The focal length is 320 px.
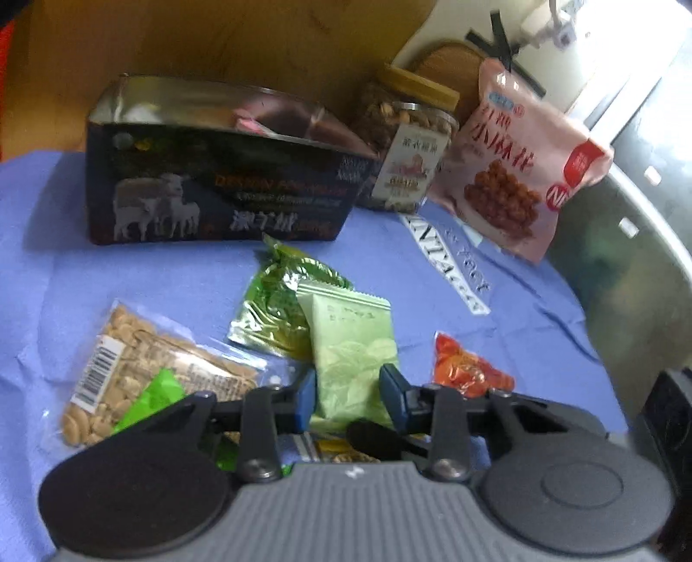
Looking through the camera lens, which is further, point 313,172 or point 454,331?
point 454,331

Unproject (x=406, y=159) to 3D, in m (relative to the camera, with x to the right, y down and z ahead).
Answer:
(0.052, -0.138, 0.299)

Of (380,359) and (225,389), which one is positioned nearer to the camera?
(225,389)

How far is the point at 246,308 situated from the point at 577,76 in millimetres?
666

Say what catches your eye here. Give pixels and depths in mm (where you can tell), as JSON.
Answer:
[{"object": "open dark tin box", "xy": [216, 190], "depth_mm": 177}, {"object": "clear peanut packet", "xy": [130, 368]}, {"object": "pink bag", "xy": [515, 173], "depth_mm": 356}, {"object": "shiny green foil packet", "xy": [277, 303], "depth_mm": 188}, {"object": "blue cloth", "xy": [498, 303], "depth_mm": 317}, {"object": "red candy packet", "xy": [472, 372], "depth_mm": 224}]

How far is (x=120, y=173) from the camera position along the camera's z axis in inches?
5.26

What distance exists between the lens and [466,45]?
29.6 cm

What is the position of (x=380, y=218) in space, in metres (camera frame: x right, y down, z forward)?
(0.027, -0.081, 0.328)

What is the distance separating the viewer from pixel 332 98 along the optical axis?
0.31 m

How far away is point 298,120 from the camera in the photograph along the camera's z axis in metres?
0.28

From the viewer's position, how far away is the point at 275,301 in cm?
18.8

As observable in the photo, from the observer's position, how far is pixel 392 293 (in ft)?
0.82

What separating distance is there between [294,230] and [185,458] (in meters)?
0.20

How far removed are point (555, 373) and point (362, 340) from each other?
26.5cm

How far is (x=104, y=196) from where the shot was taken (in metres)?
0.14

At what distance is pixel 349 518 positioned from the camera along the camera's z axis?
0.05 meters

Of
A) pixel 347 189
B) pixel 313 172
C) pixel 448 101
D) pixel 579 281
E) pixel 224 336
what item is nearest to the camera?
pixel 224 336

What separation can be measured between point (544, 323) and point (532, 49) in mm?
406
